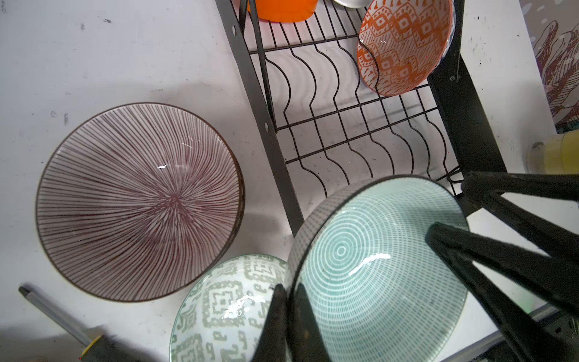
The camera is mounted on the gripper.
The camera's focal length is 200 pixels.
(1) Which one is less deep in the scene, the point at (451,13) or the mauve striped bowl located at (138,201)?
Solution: The mauve striped bowl located at (138,201)
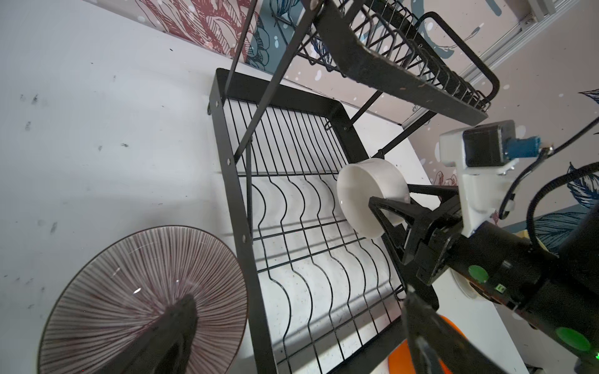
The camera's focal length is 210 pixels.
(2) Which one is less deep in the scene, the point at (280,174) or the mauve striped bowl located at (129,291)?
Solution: The mauve striped bowl located at (129,291)
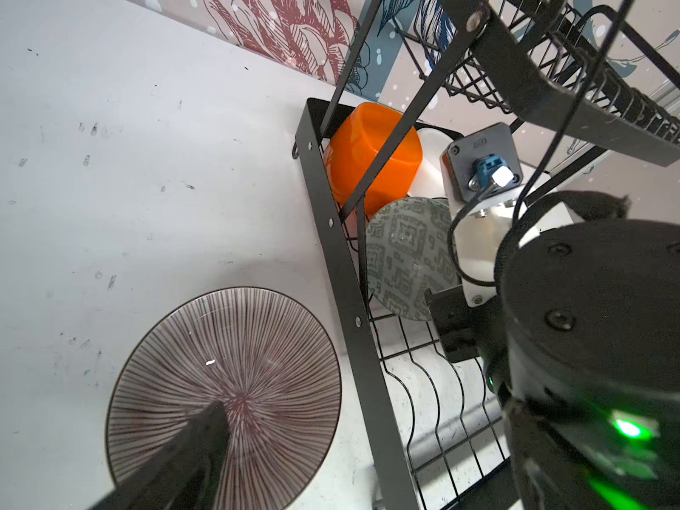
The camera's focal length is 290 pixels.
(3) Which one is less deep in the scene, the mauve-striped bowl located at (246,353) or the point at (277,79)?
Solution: The mauve-striped bowl located at (246,353)
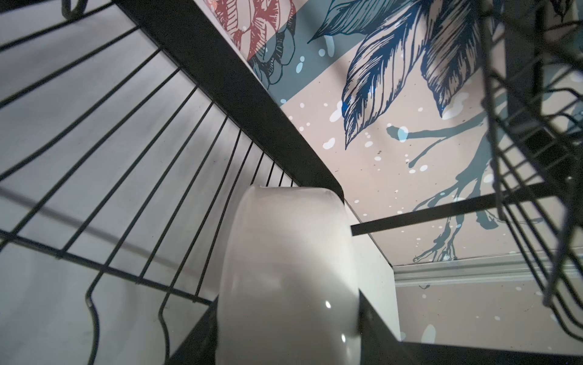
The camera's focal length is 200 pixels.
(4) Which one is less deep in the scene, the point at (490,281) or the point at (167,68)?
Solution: The point at (167,68)
